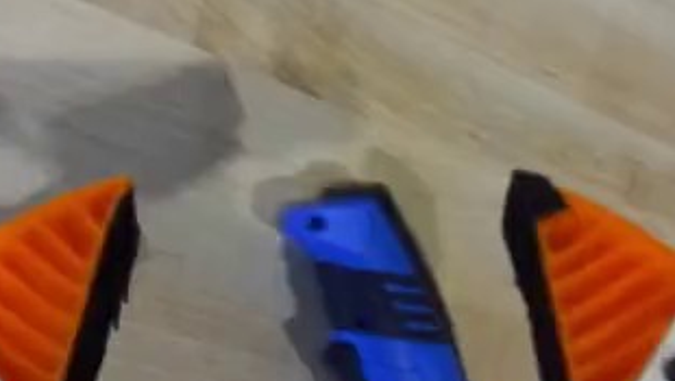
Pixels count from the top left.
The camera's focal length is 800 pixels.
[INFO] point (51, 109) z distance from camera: 0.275 meters.
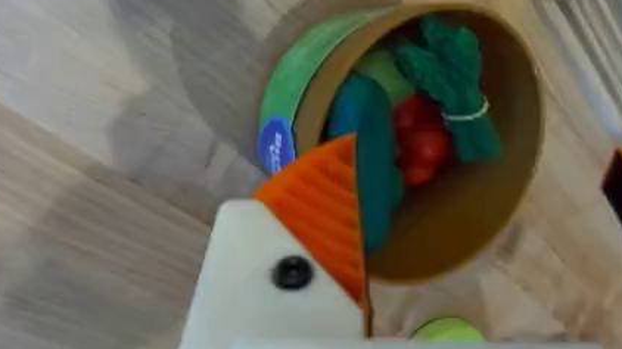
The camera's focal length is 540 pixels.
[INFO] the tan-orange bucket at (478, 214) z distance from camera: 0.292 meters.
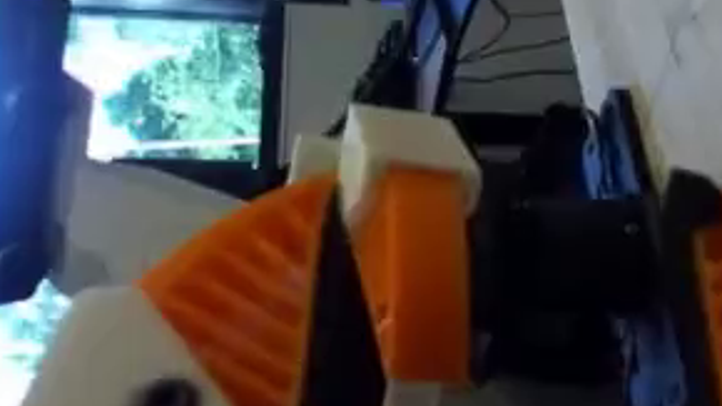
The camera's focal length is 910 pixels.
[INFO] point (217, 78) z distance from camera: 3.519 meters.
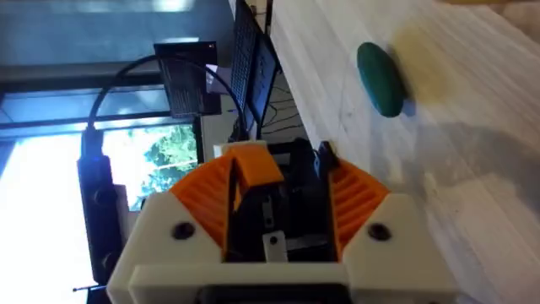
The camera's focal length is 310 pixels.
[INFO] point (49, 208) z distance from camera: 2.654 meters.
